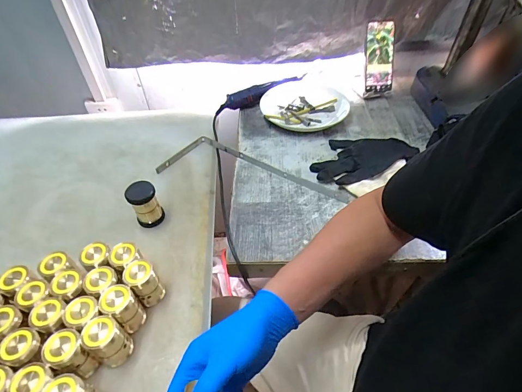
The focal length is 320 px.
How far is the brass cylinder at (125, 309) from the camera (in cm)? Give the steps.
Opposite edges: (103, 291), (144, 322)
Physical size ≈ 6.6 cm
Size in the image = √((144 − 103)² + (322 − 291)²) = 51 px
Depth = focal length × physical size ÷ size in the image = 320 × 6.6 ÷ 51 = 41.4 cm
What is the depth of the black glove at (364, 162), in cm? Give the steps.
Opposite edges: (312, 163), (407, 160)
Physical size ≈ 18.4 cm
Size in the image = √((407 − 312)² + (163 − 160)²) = 95 px
Depth = focal length × physical size ÷ size in the image = 320 × 18.4 ÷ 95 = 62.0 cm
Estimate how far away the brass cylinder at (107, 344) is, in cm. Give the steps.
Opposite edges: (88, 322), (126, 360)
Physical size ≈ 6.4 cm
Size in the image = √((126 − 88)² + (360 − 322)²) = 54 px
Depth = focal length × physical size ÷ size in the image = 320 × 6.4 ÷ 54 = 37.9 cm
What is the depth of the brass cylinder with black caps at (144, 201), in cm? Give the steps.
Opposite edges: (134, 182), (156, 226)
Physical size ≈ 8.0 cm
Size in the image = √((156 − 134)² + (226 − 182)²) = 49 px
Depth = focal length × physical size ÷ size in the image = 320 × 8.0 ÷ 49 = 52.2 cm
